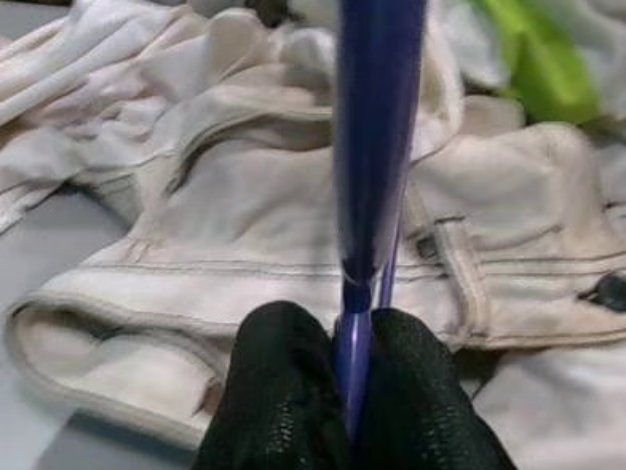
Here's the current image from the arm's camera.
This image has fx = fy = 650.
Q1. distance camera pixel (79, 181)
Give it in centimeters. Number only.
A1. 37.5

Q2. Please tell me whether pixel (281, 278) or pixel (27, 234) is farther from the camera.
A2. pixel (27, 234)

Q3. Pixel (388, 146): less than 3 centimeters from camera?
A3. No

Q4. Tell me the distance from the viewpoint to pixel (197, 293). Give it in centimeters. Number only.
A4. 22.2

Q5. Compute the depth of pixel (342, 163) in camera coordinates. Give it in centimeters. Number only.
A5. 7.5

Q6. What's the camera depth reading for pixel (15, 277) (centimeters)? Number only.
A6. 30.8

